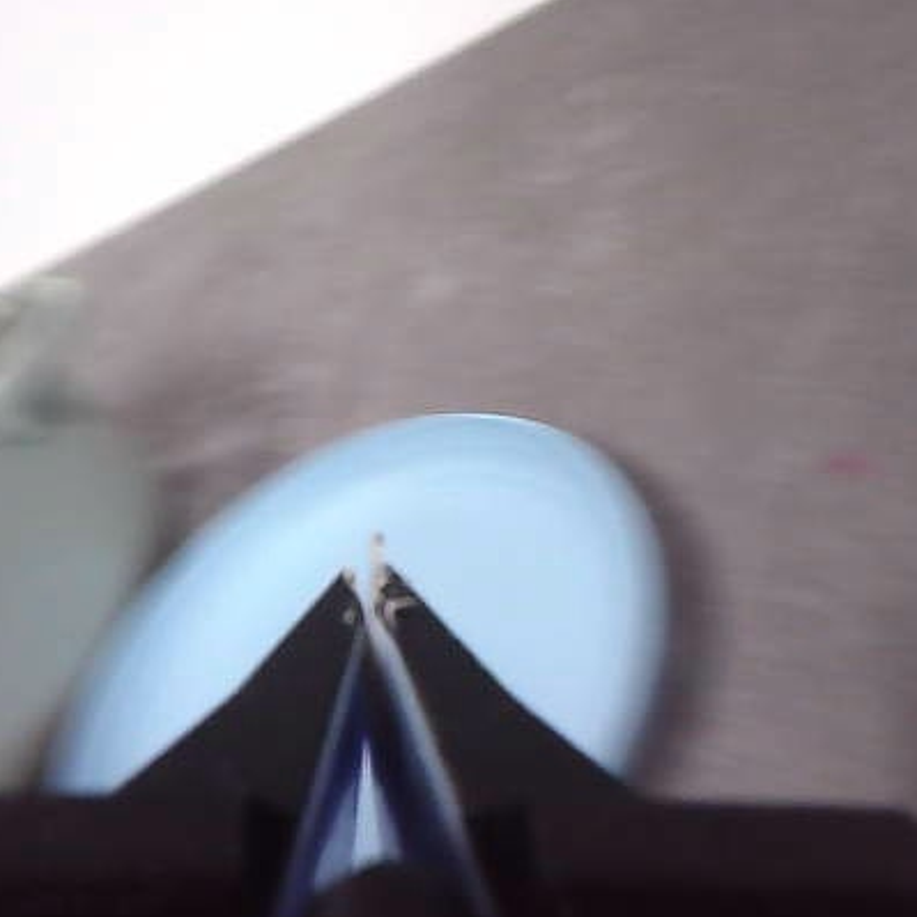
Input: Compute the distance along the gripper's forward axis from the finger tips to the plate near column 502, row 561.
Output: 16.5 centimetres
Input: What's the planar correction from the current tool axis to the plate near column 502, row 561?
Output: Right: 4.1 centimetres; down: 9.1 centimetres
